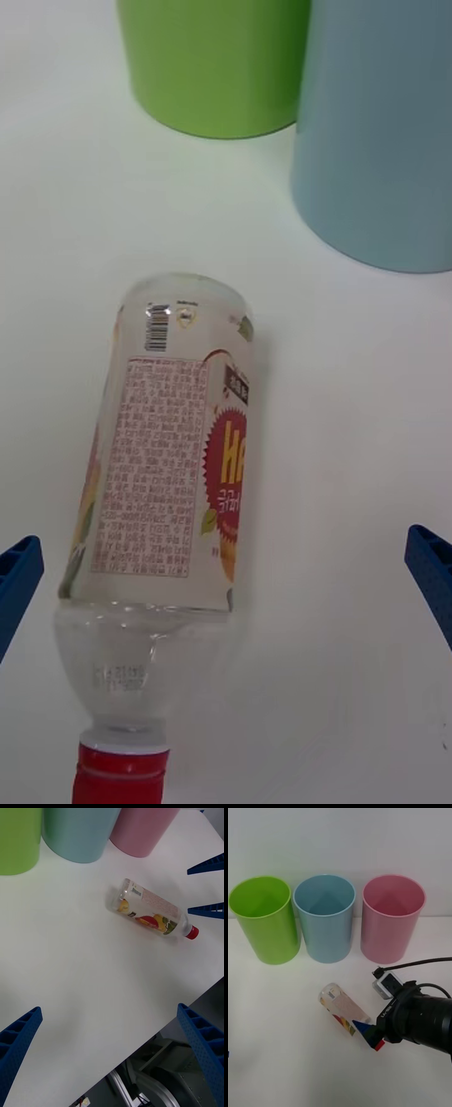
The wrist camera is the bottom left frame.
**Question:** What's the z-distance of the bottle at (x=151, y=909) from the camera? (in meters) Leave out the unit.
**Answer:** 0.377

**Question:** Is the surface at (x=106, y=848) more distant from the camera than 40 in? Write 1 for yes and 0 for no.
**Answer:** 0

